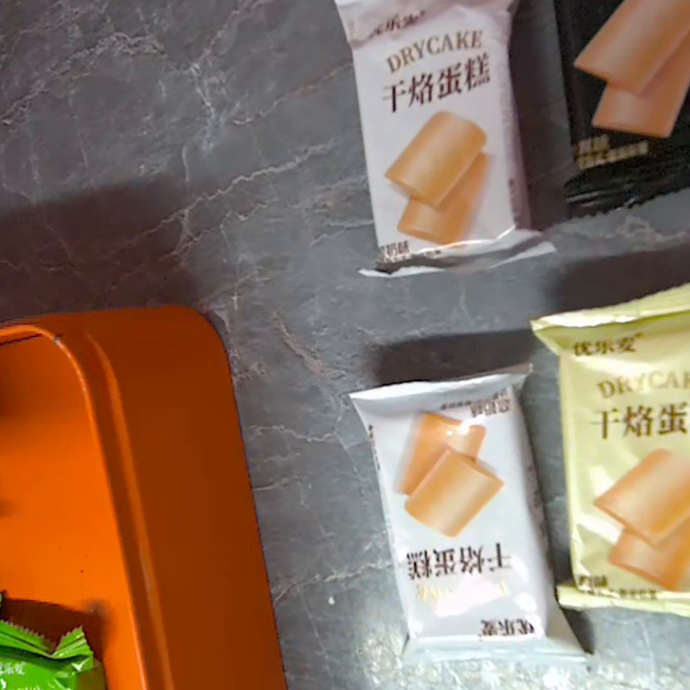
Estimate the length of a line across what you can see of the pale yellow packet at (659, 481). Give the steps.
Real size: about 7.5 cm
Endpoints: (645, 297), (669, 612)
Apparent size = sqrt((669 - 645)^2 + (612 - 297)^2) = 316 px
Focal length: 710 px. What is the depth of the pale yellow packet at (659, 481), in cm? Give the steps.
Distance = focal length * real size / apparent size = 710 * 7.5 / 316 = 16.9 cm
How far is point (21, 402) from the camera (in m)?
0.277
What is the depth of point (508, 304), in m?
0.205
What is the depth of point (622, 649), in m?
0.203
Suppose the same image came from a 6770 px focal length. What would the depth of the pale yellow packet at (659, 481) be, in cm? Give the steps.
Distance = focal length * real size / apparent size = 6770 * 7.5 / 316 = 160.7 cm
